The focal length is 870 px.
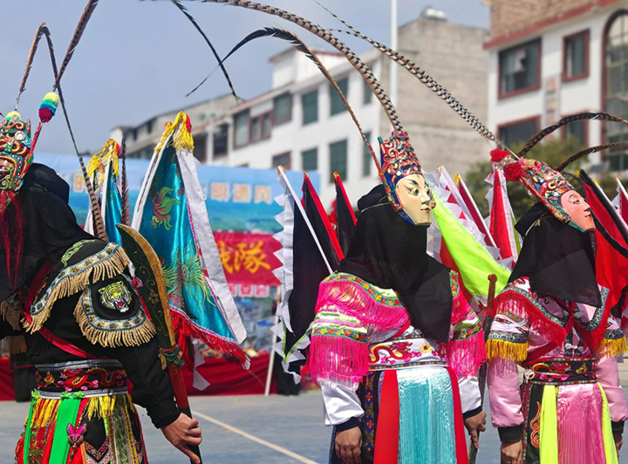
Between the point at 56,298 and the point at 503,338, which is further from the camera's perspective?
the point at 503,338

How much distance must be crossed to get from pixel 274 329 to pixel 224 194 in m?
9.53

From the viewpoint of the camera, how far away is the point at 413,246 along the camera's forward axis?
350 cm

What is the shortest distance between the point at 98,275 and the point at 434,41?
29004 mm

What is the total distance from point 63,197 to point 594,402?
98.8 inches

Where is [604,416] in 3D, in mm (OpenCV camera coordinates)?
(1345, 853, 4023)

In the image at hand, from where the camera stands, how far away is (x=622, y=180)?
21.3 metres

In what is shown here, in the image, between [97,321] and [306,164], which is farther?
[306,164]

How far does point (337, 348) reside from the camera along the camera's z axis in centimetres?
333

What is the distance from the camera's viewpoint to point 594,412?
398 cm

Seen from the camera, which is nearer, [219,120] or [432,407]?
[432,407]

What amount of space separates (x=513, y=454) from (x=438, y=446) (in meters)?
0.62

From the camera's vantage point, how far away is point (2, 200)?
10.1 feet

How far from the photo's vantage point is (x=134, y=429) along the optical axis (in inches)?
129

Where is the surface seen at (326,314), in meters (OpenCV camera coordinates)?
(0.05, 0.32, 3.42)

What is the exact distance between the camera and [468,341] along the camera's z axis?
362cm

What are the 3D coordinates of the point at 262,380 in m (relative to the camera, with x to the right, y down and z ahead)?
(-0.77, 2.26, 13.20)

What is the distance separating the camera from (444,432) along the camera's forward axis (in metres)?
3.42

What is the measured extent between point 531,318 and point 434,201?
816 millimetres

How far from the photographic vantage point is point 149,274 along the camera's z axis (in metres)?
3.24

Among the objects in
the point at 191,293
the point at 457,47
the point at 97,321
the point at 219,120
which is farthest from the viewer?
the point at 219,120

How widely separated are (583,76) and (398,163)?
2166 cm

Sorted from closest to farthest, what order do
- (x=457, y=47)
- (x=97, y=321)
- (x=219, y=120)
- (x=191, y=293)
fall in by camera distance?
(x=97, y=321)
(x=191, y=293)
(x=457, y=47)
(x=219, y=120)
